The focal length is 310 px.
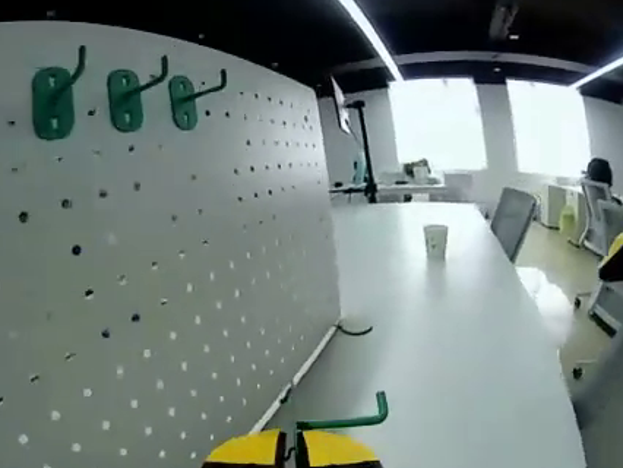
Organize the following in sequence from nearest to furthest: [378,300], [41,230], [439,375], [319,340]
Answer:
[41,230] < [439,375] < [319,340] < [378,300]

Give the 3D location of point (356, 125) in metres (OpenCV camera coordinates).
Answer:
(0.790, -1.919, 5.168)

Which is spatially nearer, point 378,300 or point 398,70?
point 378,300

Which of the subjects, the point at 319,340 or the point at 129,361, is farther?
the point at 319,340

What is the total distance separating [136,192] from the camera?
0.549 feet

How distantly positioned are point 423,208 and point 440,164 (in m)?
3.956

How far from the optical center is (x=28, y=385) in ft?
0.295

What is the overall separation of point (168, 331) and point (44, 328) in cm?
9.0

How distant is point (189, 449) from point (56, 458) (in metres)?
0.116

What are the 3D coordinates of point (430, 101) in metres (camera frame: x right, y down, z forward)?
(2.138, -2.437, 4.937)

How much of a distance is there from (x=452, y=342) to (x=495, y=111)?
18.513 ft

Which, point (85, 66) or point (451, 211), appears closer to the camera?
point (85, 66)

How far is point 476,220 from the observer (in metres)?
1.241

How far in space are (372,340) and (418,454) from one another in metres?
0.219

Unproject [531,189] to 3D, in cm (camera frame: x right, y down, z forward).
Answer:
(386.6, -95.9, 443.2)

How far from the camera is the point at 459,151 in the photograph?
488.7 cm

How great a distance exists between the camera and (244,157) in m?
0.273

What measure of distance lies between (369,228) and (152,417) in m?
1.121

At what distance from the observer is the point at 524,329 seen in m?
0.392

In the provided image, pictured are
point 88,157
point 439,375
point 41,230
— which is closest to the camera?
point 41,230

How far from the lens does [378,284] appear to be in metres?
0.649

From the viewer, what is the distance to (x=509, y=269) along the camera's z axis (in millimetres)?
643

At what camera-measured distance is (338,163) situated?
5281 millimetres
